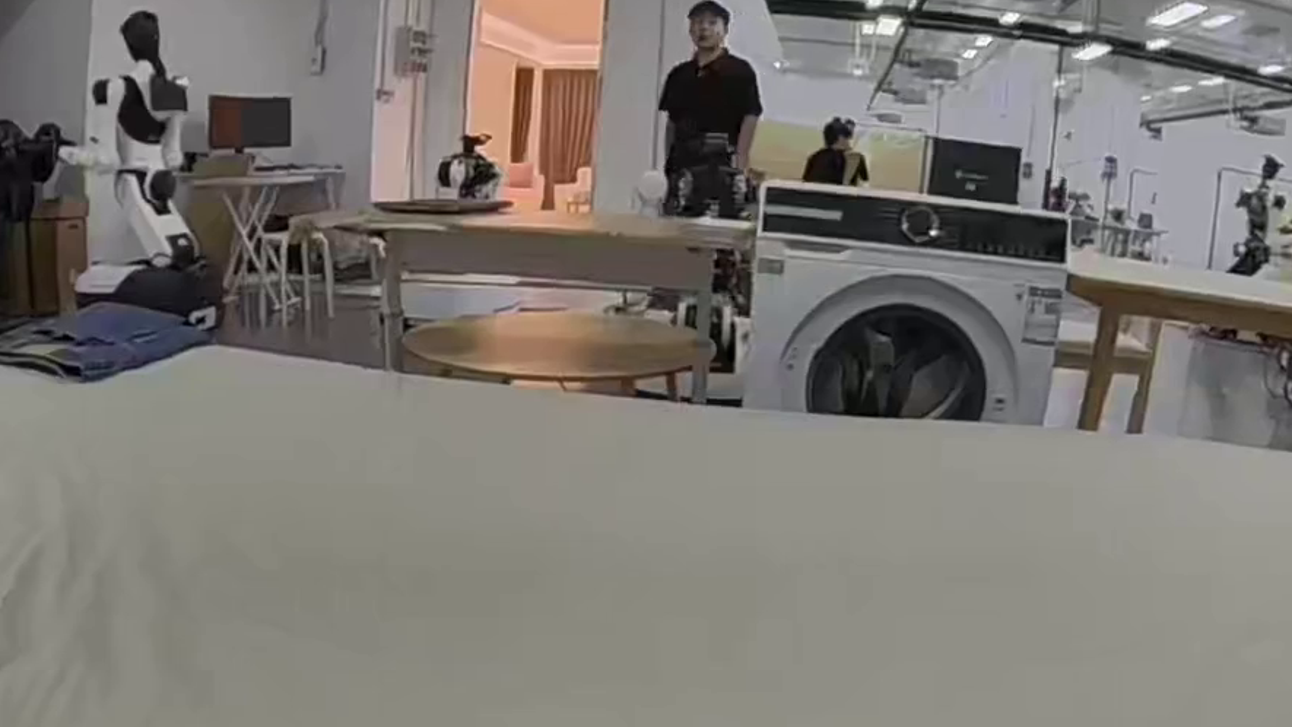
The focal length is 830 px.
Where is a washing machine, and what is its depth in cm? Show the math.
Position in the image: (891, 308)
Edges: (752, 292), (1060, 321)
Span in pixels = sqrt((1060 - 752)^2 + (321 - 292)^2) = 309 px
True span ≈ 58.2 cm
Depth = focal length * true span / span in pixels = 830 * 58.2 / 309 = 156.3 cm
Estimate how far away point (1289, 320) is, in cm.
142.6
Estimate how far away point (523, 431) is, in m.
0.876
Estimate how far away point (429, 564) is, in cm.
55.3
